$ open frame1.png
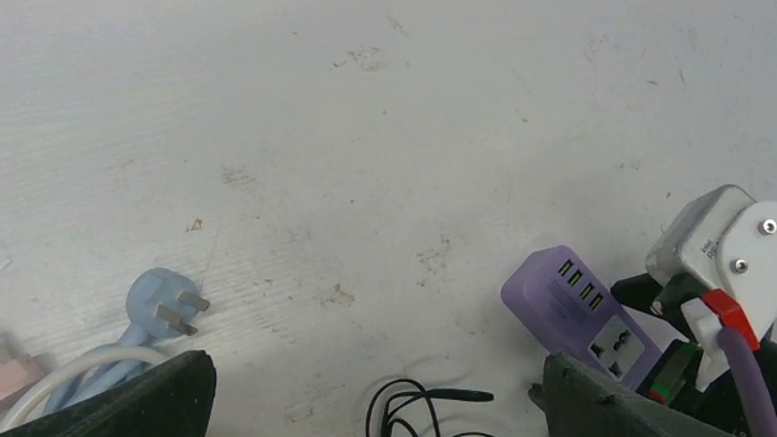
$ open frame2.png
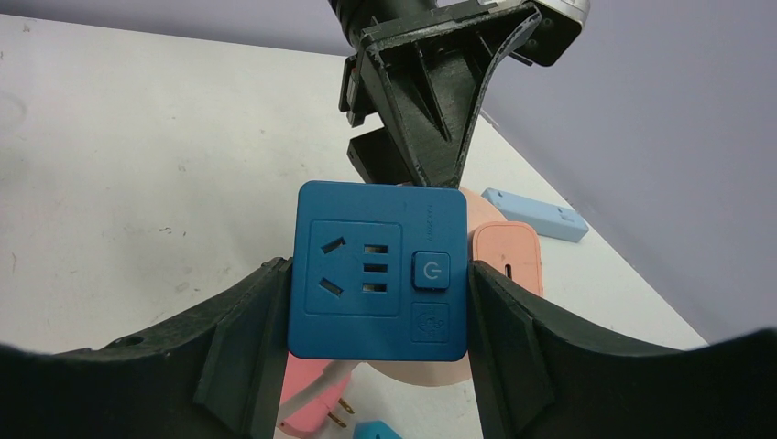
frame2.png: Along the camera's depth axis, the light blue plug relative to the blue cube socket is farther.
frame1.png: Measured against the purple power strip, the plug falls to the left in the image.
